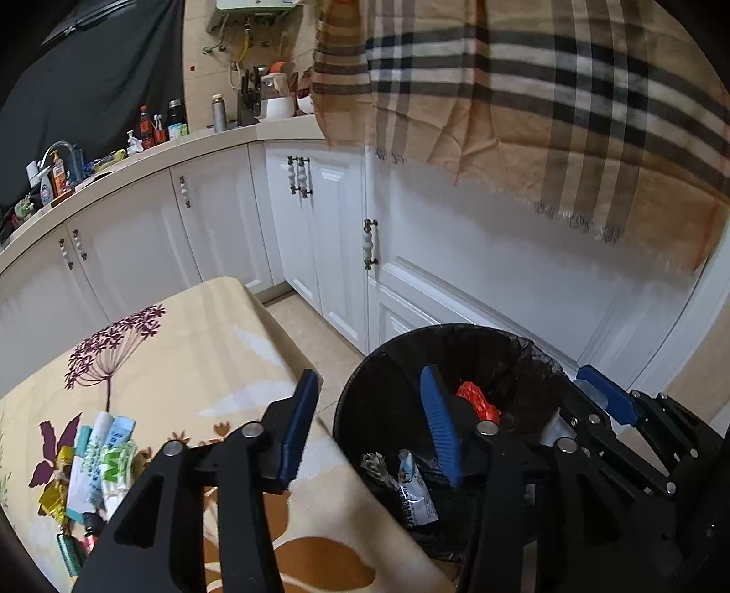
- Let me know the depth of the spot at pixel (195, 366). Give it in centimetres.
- Looks like 20.0 centimetres.
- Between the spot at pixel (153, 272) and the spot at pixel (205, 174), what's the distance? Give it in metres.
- I'd say 0.401 metres.
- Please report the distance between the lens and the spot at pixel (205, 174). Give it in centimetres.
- It's roughly 76.3 centimetres from the lens.
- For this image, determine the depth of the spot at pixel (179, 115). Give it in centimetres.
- Around 91.9 centimetres.
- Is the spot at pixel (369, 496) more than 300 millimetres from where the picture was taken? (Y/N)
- N
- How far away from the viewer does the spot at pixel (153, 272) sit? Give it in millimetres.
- Its depth is about 791 millimetres.
